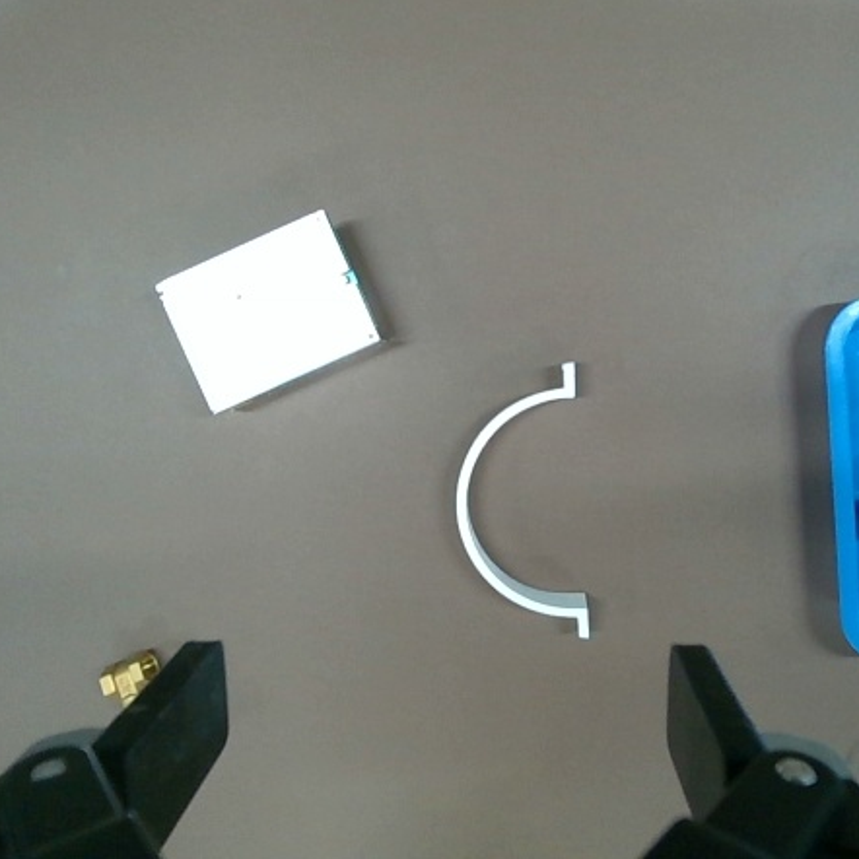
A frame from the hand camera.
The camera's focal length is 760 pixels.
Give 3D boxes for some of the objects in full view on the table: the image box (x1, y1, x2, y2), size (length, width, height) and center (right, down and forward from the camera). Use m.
1. white curved plastic bracket: [455, 361, 591, 639], [0.198, 0.090, 0.027], [0.065, 0.055, 0.550] m

